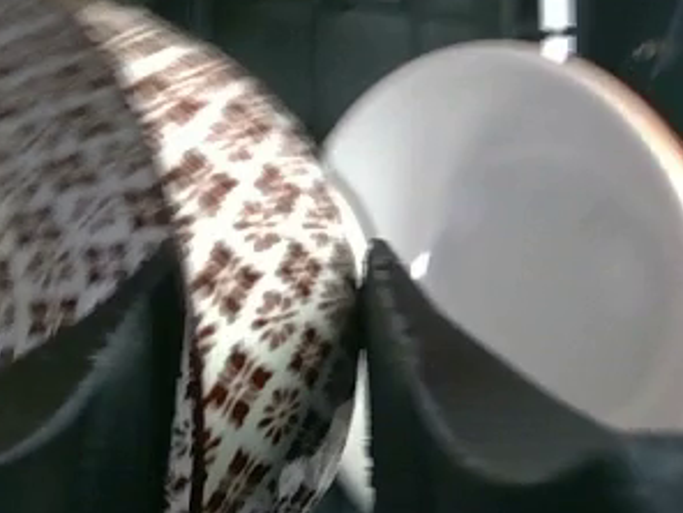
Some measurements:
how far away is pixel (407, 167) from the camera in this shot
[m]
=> about 0.235 metres
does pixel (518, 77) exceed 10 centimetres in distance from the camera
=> yes
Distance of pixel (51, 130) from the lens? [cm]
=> about 18.2 centimetres
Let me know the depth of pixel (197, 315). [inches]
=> about 4.5 inches
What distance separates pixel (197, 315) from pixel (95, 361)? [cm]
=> about 2.1 centimetres
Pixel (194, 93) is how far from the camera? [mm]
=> about 132 millimetres
